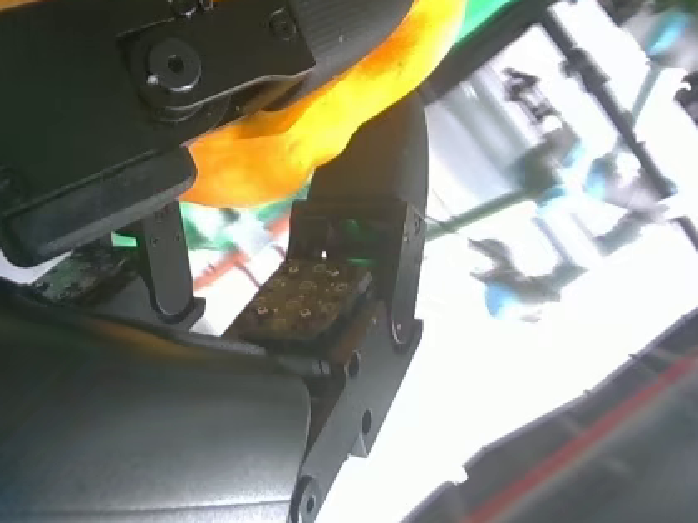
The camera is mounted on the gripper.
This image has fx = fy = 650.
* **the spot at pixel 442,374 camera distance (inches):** 78.9
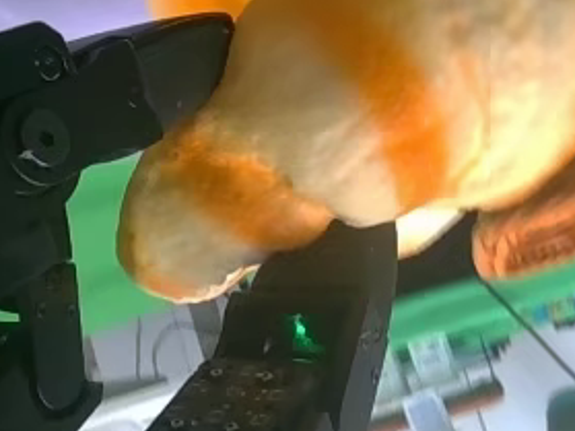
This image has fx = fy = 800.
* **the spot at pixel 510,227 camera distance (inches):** 11.6
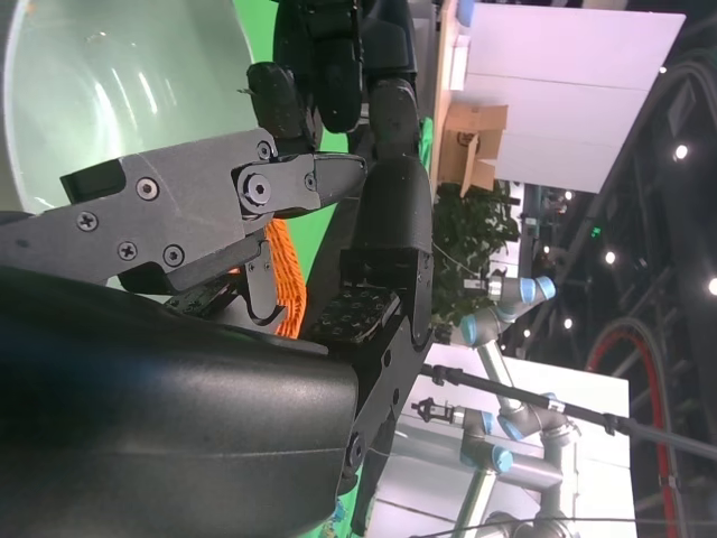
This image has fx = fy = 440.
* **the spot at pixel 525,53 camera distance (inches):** 78.9
